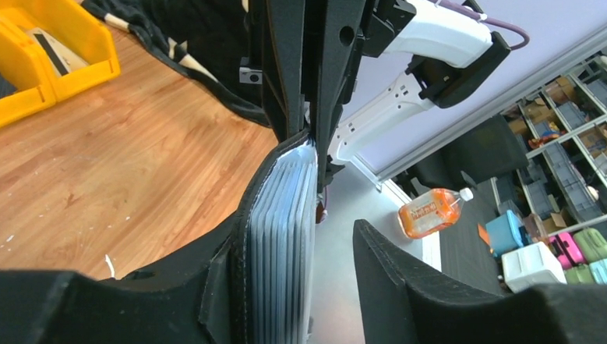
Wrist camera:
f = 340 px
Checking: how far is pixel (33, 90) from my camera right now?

~427 mm

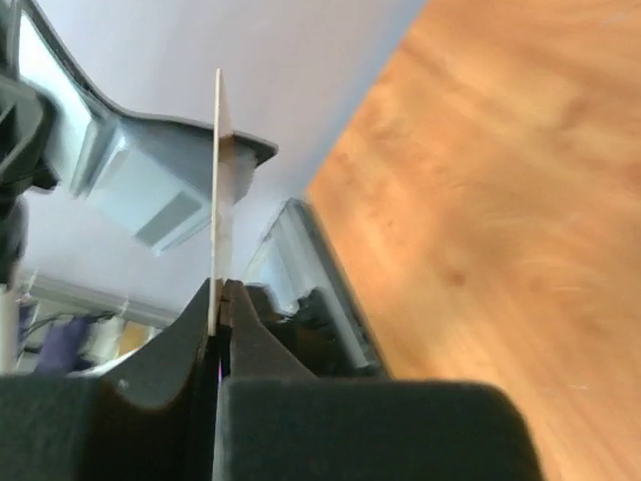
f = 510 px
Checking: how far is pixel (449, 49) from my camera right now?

~576 mm

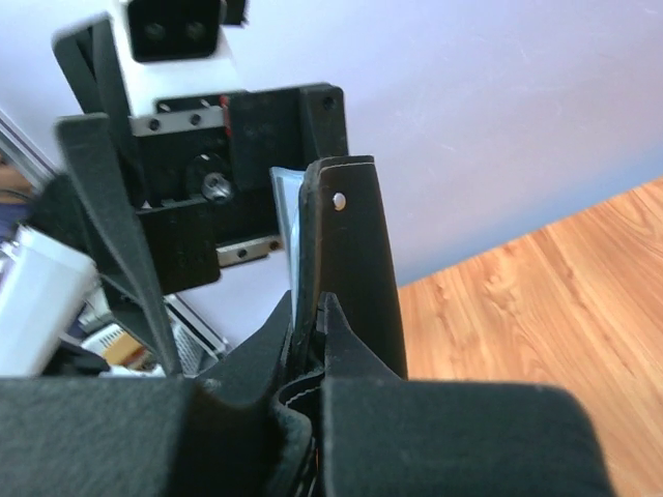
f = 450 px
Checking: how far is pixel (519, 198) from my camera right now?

~682 mm

